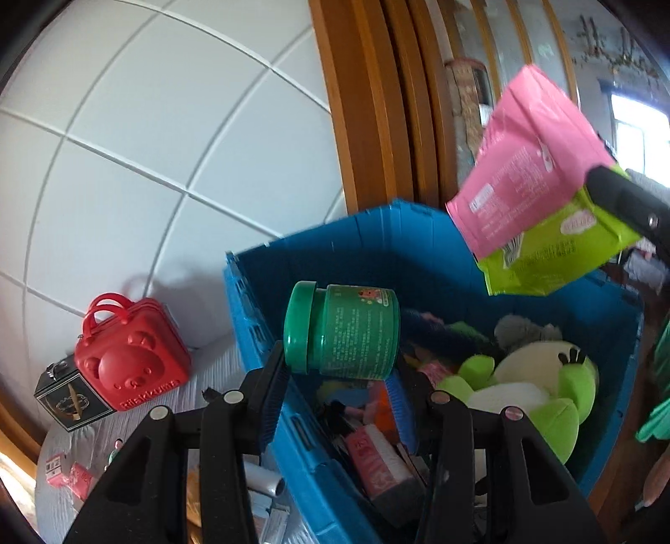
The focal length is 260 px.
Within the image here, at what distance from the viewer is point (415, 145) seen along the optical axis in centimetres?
72.8

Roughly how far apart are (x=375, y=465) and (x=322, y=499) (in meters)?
0.14

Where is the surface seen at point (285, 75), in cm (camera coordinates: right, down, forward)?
(-13.8, -59.4, 54.9)

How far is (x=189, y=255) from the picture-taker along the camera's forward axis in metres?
0.61

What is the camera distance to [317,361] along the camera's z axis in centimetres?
9.3

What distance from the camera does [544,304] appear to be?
29.4cm

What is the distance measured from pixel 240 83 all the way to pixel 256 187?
0.31 m

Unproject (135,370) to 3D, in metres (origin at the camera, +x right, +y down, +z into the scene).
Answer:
(-0.463, 0.205, 0.444)

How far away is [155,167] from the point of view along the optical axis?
0.48 metres

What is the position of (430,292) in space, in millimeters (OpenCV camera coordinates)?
(214, 20, 542)

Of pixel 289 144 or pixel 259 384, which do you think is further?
pixel 289 144

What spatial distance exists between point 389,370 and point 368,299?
0.094 ft

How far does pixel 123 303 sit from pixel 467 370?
0.69 metres

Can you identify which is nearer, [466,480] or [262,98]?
[466,480]

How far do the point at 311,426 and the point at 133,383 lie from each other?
56.6cm

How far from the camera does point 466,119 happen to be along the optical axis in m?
0.83

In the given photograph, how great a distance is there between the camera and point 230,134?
55.1 centimetres

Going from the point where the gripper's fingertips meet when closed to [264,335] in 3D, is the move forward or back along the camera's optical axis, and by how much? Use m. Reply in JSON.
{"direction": "forward", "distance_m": 0.111}

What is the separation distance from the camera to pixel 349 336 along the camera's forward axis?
91 millimetres

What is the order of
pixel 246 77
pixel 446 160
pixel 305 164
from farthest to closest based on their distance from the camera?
pixel 446 160 > pixel 305 164 > pixel 246 77

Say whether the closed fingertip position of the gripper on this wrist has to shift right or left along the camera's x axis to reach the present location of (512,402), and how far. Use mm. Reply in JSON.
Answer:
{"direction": "right", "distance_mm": 140}

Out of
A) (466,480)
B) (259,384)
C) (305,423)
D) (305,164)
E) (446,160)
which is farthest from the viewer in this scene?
(446,160)

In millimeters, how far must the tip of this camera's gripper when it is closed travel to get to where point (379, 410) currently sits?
234

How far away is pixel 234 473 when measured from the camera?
0.05 meters

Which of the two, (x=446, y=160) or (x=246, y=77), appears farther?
(x=446, y=160)

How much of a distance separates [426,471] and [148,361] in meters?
0.59

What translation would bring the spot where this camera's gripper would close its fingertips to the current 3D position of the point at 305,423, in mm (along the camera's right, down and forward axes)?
(-18, 59, 22)
